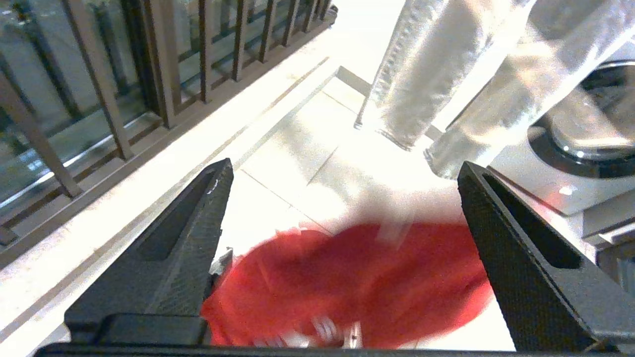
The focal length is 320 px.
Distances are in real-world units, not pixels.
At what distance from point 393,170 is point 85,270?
110.5 cm

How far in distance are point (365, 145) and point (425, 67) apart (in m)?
0.71

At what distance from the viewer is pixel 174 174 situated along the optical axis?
77.7 cm

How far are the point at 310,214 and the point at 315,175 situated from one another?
17.6 cm

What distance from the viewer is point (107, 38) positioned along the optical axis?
0.55 metres

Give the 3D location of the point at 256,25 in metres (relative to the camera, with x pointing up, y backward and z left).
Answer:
(0.426, -0.876, 0.169)

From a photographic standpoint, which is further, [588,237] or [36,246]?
[588,237]

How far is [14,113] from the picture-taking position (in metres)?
0.47

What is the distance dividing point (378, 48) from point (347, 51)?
136mm

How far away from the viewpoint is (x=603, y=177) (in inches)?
48.67

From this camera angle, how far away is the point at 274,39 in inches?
39.60

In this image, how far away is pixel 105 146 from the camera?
68.8cm

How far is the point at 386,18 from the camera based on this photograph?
1.20 metres

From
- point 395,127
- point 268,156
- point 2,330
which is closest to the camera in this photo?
point 2,330

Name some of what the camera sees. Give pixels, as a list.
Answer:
- garment (347, 282)

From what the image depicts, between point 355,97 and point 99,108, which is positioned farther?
point 355,97

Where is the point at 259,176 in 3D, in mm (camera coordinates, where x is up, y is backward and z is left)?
(18, -1150, 209)

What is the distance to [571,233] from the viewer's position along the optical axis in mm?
1408
